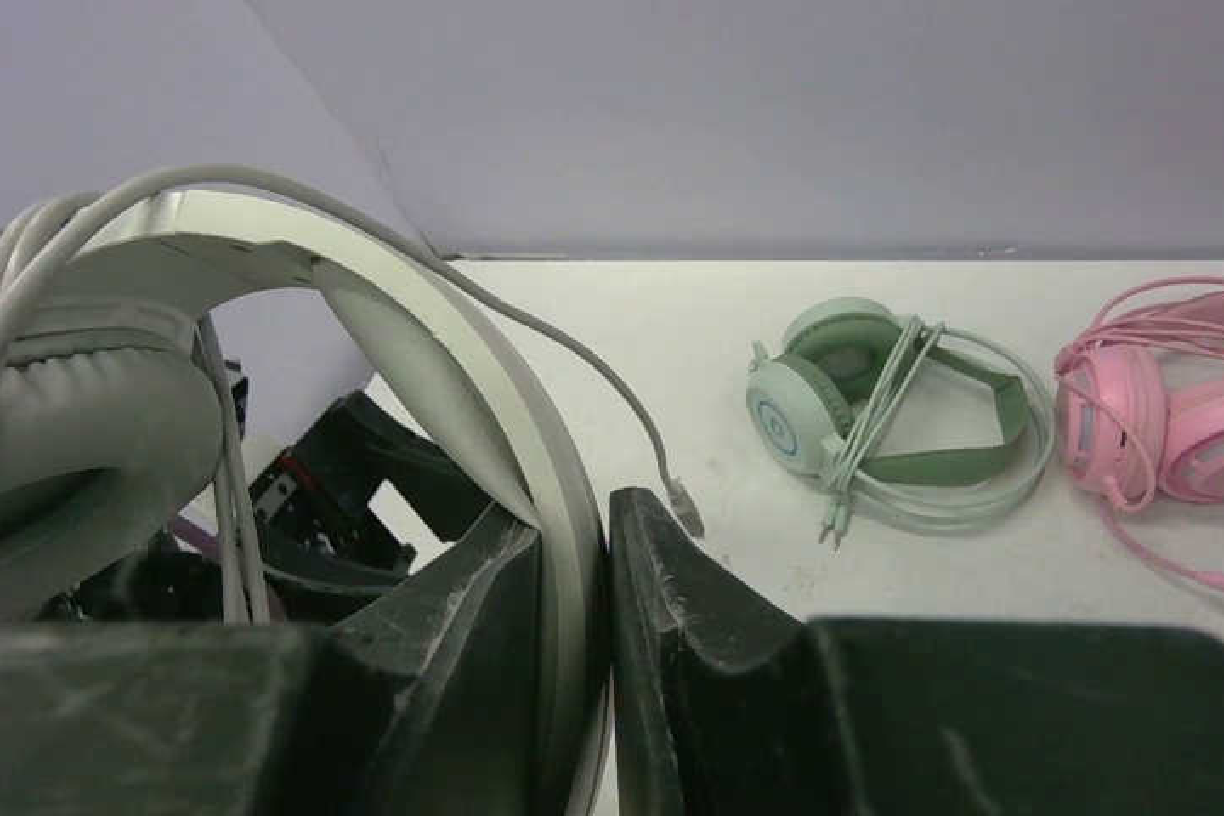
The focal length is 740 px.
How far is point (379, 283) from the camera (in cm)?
12.8
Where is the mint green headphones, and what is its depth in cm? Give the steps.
Pixel: (849, 361)
Edge pixels: (893, 315), (907, 525)
Apparent span = √((907 − 893)² + (525 − 315)²) = 210 px
Real span ≈ 16.9 cm
Depth = focal length × real span ÷ apparent span = 740 × 16.9 ÷ 210 = 59.6 cm
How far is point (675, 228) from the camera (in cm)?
83.4
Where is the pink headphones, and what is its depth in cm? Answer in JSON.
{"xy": [1214, 441], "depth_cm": 44.8}
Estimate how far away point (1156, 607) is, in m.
0.483
